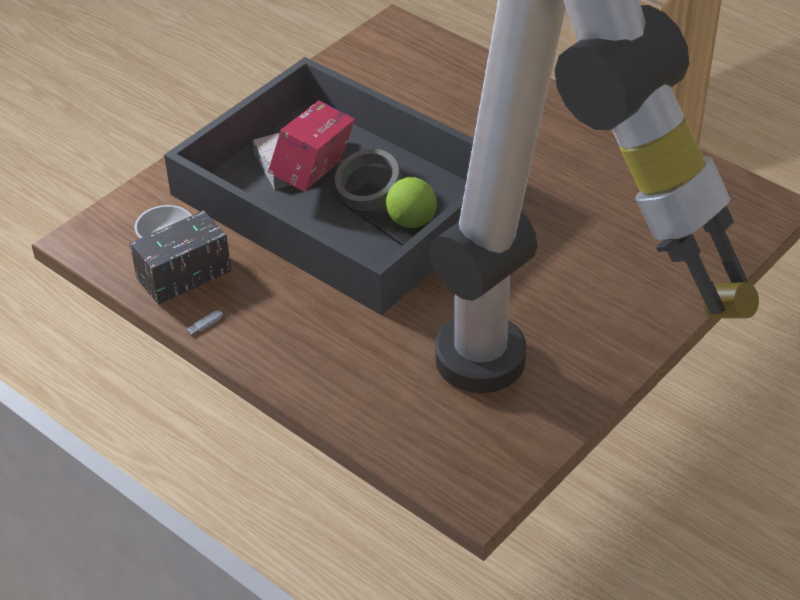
### How far off is the USB stick at [205, 322] from whoever took this picture?
A. 1.25 m
B. 1.99 m
C. 3.16 m
D. 5.01 m
B. 1.99 m

### So is the box at [181, 257] further from the camera than 5 m, would you say?
A. No
B. Yes
A. No

### Tell me if the spot at pixel [211, 459] is beyond 1.2 m from the camera.
A. Yes
B. No
A. Yes

